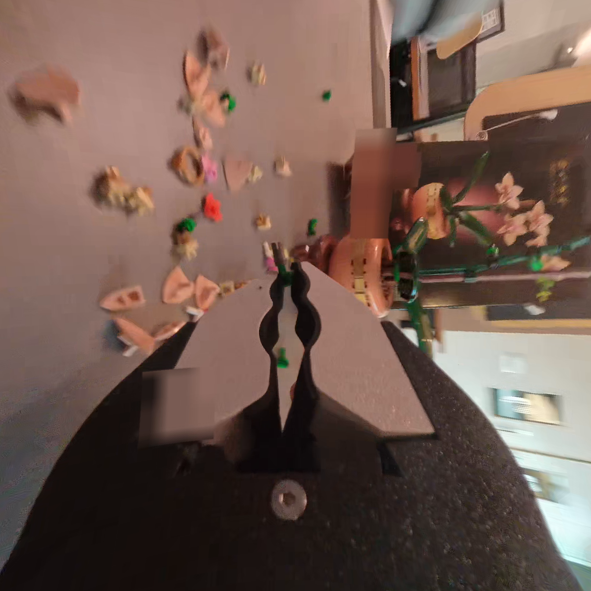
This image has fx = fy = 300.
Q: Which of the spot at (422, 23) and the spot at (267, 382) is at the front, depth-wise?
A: the spot at (267, 382)
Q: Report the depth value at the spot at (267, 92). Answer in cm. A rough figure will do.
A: 23 centimeters
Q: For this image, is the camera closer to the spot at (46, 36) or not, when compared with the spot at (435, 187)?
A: yes
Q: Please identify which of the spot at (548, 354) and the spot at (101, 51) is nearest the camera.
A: the spot at (101, 51)
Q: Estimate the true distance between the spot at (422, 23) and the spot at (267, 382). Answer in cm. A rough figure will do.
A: 13 centimeters
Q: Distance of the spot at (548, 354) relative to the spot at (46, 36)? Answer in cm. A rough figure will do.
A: 515 centimeters
